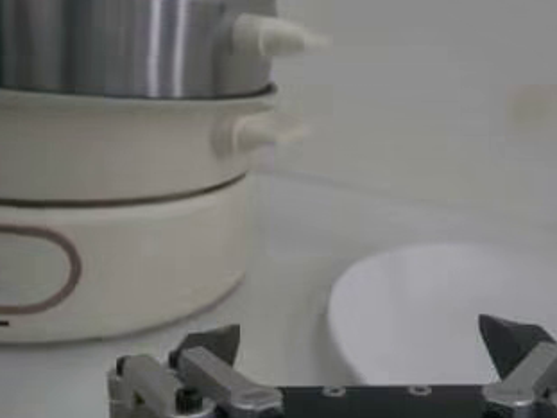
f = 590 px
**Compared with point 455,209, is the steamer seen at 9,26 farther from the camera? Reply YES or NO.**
NO

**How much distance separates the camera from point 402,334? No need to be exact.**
About 0.40 meters

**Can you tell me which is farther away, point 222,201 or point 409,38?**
Point 409,38

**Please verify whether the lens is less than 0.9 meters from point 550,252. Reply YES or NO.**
YES

